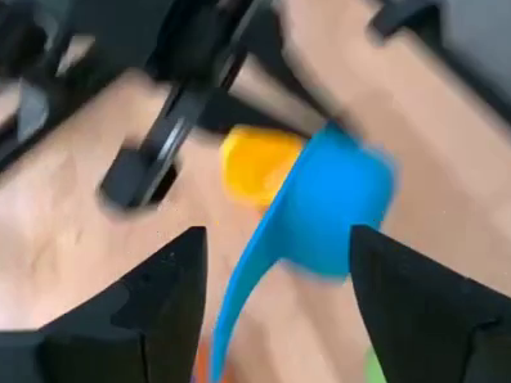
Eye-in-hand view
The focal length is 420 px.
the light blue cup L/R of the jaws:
Right
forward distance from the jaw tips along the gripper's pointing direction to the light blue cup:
7.5 centimeters
